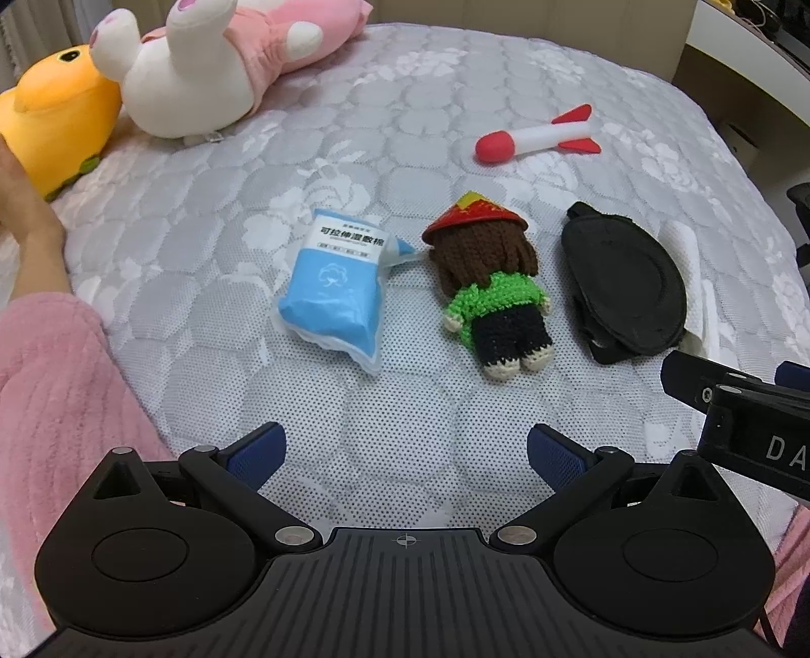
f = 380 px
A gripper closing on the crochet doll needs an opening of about 66 mm.
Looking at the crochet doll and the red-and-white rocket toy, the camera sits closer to the crochet doll.
